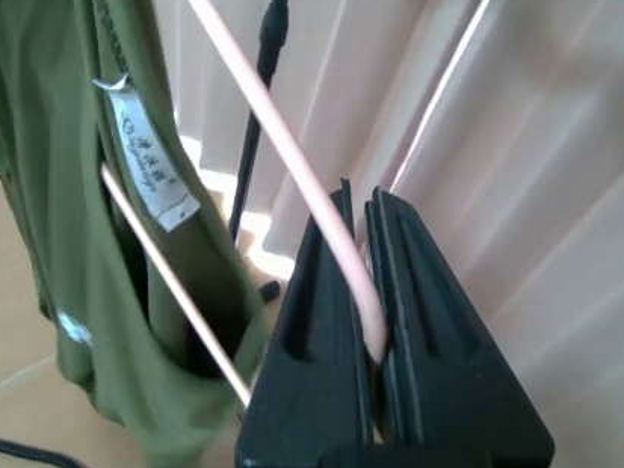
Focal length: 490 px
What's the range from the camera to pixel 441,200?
78.9 centimeters
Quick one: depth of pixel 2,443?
100.7 centimeters
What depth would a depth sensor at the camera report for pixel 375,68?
74.8 centimeters
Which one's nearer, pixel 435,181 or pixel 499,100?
Pixel 499,100
